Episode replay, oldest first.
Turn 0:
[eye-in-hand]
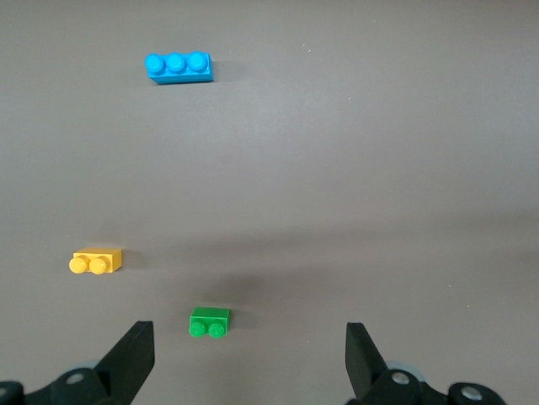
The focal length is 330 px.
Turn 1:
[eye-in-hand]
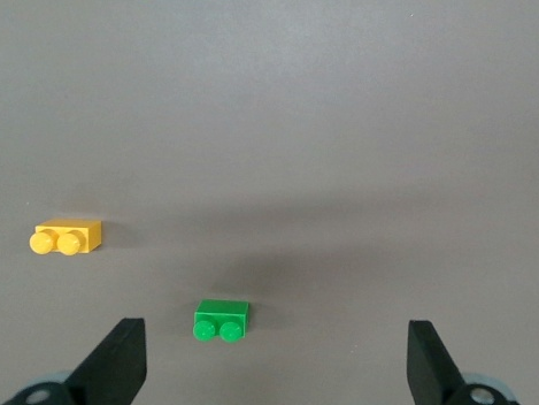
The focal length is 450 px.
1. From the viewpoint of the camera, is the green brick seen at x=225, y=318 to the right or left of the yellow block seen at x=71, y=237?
right
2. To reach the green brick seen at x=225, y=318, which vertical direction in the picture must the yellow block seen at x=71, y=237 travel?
down
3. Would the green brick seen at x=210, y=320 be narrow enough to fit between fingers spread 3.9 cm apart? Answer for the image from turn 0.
no
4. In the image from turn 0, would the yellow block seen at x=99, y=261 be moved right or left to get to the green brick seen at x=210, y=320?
right
